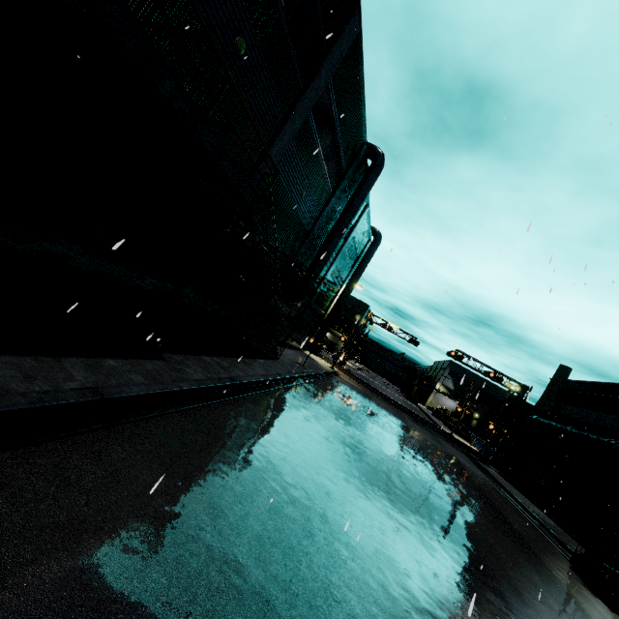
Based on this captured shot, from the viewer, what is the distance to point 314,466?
7887mm

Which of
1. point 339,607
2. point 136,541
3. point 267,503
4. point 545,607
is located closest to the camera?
point 136,541

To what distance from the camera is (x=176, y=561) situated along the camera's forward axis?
3436mm

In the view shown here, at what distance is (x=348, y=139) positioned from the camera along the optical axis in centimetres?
1833

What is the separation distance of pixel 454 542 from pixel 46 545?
9.35 meters

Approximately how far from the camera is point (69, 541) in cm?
301

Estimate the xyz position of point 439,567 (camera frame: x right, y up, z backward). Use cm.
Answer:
(279, -553, -664)

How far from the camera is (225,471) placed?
5.54 meters

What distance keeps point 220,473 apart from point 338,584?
2.45 metres

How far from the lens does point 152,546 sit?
3436mm

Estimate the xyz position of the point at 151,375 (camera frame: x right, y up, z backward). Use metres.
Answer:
(-3.49, -1.46, -6.83)

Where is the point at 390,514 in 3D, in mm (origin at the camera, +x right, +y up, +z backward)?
(2025, -5130, -7762)

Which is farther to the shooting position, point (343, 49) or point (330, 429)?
point (343, 49)

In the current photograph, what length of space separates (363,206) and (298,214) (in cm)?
1190

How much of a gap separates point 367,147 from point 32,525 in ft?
75.0

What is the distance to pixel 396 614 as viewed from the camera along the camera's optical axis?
457cm

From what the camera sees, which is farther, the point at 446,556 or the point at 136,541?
the point at 446,556

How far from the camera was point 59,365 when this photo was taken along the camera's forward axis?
522 centimetres

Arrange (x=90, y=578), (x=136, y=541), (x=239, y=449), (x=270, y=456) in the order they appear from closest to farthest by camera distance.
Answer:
(x=90, y=578), (x=136, y=541), (x=239, y=449), (x=270, y=456)

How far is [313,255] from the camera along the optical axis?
23.0 m

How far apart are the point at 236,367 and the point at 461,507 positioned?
33.8 ft

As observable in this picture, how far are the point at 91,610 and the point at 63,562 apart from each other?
0.51 meters

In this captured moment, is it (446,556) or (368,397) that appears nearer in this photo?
(446,556)
